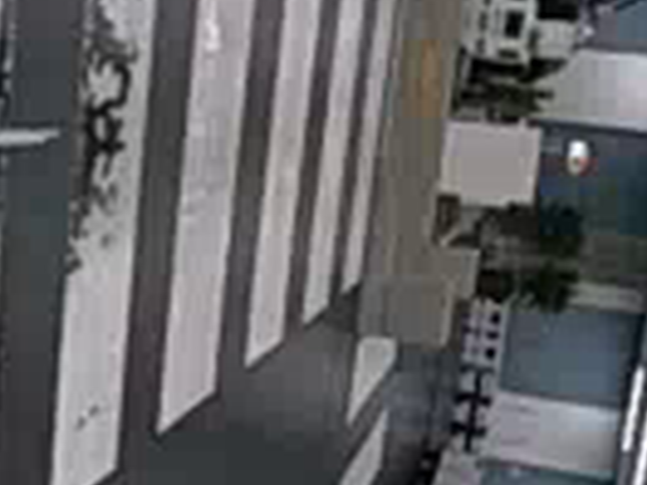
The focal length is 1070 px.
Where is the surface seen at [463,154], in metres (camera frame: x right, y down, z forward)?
(1.107, -0.702, 8.756)

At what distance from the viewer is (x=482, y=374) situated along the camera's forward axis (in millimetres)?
13390

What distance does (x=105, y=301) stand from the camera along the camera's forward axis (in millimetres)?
2727

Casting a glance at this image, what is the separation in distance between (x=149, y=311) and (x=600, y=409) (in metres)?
10.851

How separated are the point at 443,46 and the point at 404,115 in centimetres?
82.4

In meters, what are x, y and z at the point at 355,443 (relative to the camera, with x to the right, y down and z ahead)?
(0.213, 1.421, 7.458)

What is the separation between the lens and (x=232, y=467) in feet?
13.897

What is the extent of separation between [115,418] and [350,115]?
112.35 inches

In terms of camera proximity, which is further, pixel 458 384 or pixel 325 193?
pixel 458 384

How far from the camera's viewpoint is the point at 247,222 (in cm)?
391.9

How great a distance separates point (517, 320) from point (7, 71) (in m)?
11.671

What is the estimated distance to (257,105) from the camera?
12.585 ft

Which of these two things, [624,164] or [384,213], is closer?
[384,213]

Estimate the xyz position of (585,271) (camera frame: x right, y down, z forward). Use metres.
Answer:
(3.123, 0.371, 13.055)

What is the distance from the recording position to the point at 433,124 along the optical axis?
298.18 inches

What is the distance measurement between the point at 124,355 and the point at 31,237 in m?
0.712

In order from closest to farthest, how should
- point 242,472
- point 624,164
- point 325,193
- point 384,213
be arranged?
point 242,472 → point 325,193 → point 384,213 → point 624,164

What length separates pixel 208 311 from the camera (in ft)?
11.866

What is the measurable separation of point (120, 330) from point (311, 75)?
1990mm

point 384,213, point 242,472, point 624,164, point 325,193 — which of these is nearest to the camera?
point 242,472

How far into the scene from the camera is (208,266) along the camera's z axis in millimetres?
3547

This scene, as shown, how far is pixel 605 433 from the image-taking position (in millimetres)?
13038
